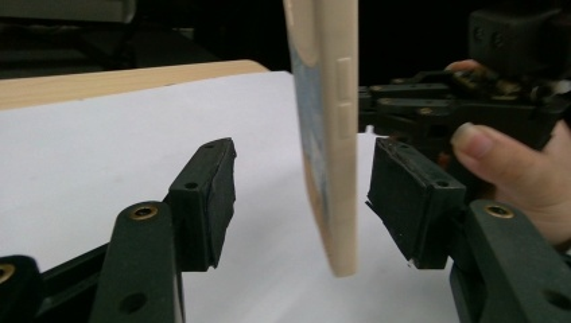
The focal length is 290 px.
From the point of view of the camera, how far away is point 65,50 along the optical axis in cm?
163.4

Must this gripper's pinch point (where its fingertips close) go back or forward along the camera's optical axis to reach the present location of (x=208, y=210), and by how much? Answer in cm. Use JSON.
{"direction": "back", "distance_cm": 3.3}

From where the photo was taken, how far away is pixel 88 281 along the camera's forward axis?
6.7 centimetres

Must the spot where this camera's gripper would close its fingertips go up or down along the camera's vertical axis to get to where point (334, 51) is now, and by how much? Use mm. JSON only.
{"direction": "up", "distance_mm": 35}

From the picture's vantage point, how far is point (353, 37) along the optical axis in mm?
85

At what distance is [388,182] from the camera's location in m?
0.094

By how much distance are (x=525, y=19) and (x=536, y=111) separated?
1.70 inches

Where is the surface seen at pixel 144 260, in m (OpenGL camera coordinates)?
(-0.028, -0.020, -0.058)

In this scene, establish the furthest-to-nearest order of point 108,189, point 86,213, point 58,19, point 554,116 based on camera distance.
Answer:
point 58,19 → point 108,189 → point 86,213 → point 554,116

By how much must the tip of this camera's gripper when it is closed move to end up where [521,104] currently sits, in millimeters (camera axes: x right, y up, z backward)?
(107, 30, -32)

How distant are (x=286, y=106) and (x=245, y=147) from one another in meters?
0.153

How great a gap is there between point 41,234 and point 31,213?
0.024 metres

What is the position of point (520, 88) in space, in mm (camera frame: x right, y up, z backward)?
(122, 38, -150)

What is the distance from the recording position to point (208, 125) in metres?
0.390

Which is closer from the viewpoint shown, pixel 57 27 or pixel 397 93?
pixel 397 93

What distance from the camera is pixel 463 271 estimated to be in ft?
0.233

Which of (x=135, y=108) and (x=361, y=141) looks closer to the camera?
(x=135, y=108)

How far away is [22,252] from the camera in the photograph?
0.204 m

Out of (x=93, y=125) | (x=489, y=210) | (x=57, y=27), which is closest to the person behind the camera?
(x=489, y=210)

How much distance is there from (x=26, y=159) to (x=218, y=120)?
0.690 feet

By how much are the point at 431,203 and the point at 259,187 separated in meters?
0.264

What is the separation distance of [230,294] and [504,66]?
0.232m

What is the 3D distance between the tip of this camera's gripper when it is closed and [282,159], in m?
0.273

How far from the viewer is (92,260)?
0.069m

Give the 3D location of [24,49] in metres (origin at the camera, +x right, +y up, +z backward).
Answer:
(-1.365, 0.591, -1.522)

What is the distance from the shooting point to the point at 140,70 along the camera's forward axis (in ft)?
1.603

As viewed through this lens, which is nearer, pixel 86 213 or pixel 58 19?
pixel 86 213
